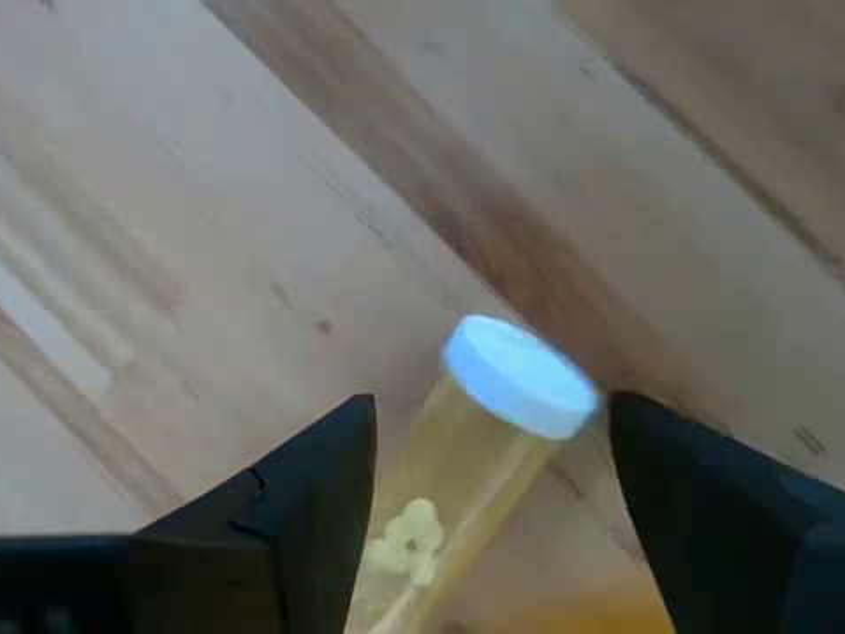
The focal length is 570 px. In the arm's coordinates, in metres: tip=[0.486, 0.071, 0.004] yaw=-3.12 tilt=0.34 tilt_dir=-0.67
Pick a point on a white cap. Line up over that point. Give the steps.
White cap: at (511, 370)
Where the gripper would land: (506, 414)
Offset right in the picture ≈ 0.002 m
Offset up in the picture ≈ 0.010 m
Picture right, in the arm's axes = (cos(yaw), sin(yaw)) = (cos(-3.12), sin(-3.12)) = (-1.000, -0.022)
Picture up, in the arm's axes = (-sin(yaw), cos(yaw)) = (0.022, -1.000)
Move = offset right · picture right + offset up · picture up = 0.002 · (-1.000, -0.022) + 0.010 · (0.022, -1.000) = (-0.002, -0.010) m
Target = tip + move = (0.486, 0.071) + (-0.002, -0.010) = (0.484, 0.061) m
Distance to move = √((-0.002)² + (-0.010)²) = 0.010 m
Lined up to begin with (within 0.02 m)? 0.010 < 0.02, so yes
